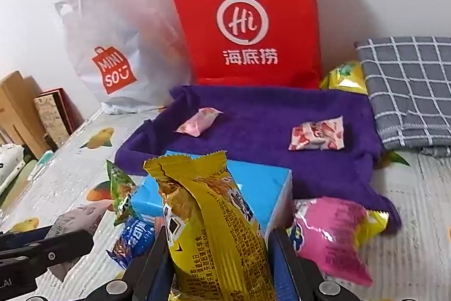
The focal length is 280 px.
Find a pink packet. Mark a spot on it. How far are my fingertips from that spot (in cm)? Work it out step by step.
Where the fingertips would meet: pixel (226, 240), depth ≈ 12.9 cm
Pink packet: pixel (203, 118), depth ≈ 44.1 cm
Ahead = object depth - fingertip depth = 44.1 - 12.9 = 31.2 cm
Right of the fingertips ≈ -3.3 cm
Down from the fingertips ≈ -10.6 cm
Straight-line distance = sqrt(ahead^2 + right^2 + down^2) = sqrt(31.2^2 + (-3.3)^2 + (-10.6)^2) = 33.1 cm
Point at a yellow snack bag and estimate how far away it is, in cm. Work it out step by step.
Pixel: (218, 255)
Edge pixels: (169, 244), (261, 232)
Span in the image = sqrt((261 - 169)^2 + (244 - 232)^2) = 93 px
True span ≈ 3.6 cm
Depth = focal length * true span / span in the image = 280 * 3.6 / 93 = 10.8 cm
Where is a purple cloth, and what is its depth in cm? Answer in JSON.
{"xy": [257, 121], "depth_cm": 44.9}
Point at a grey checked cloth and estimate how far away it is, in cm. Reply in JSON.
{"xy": [442, 96], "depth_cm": 33.7}
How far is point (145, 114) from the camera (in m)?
0.556
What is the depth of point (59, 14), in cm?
41.6
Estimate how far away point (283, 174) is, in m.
0.275
